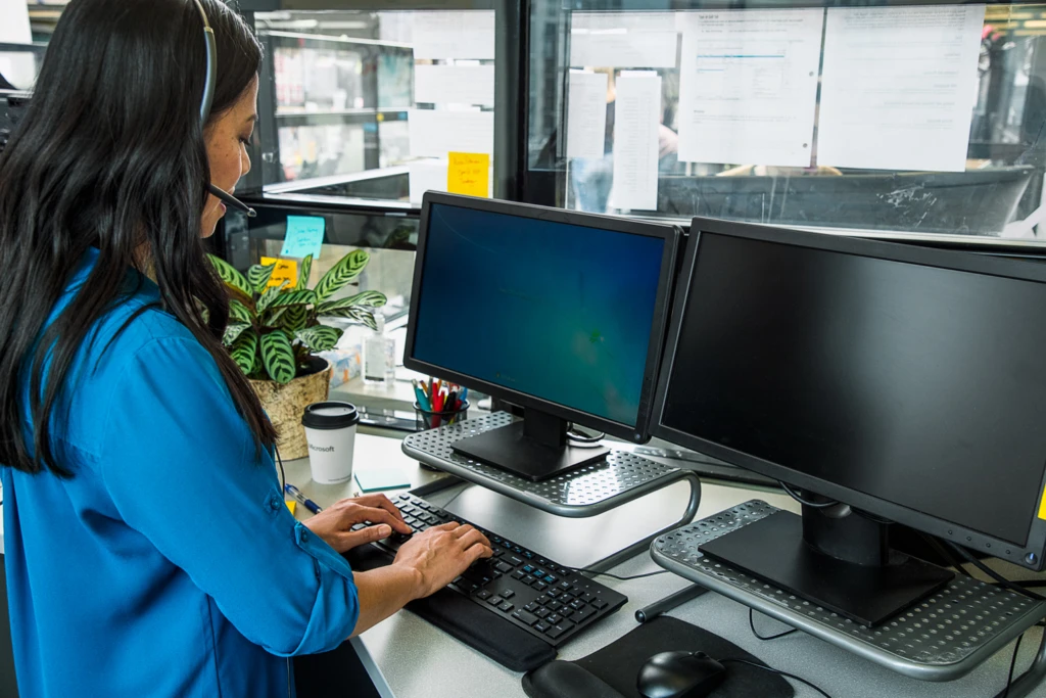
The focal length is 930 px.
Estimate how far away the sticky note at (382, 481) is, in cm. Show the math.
Edge pixels: (356, 481), (408, 477)
Actual size parallel to the image plane ≈ 9.0 cm
Apparent size = √((408 - 356)² + (481 - 477)²) = 52 px
Distance = focal length × actual size / apparent size = 930 × 9.0 / 52 = 161.0 cm
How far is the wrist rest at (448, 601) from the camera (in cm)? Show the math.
Edge pixels: (349, 551), (544, 664)
Actual size parallel to the image plane ≈ 26.9 cm
Apparent size = √((544 - 349)² + (664 - 551)²) = 225 px
Distance = focal length × actual size / apparent size = 930 × 26.9 / 225 = 111.2 cm
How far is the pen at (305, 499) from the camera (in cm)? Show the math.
Edge pixels: (284, 484), (320, 512)
Actual size parallel to the image plane ≈ 7.3 cm
Apparent size = √((320 - 284)² + (512 - 484)²) = 46 px
Distance = focal length × actual size / apparent size = 930 × 7.3 / 46 = 147.6 cm
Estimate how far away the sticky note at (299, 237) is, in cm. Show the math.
Edge pixels: (284, 237), (323, 237)
Actual size parallel to the image plane ≈ 8.2 cm
Apparent size = 323 - 284 = 39 px
Distance = focal length × actual size / apparent size = 930 × 8.2 / 39 = 195.5 cm
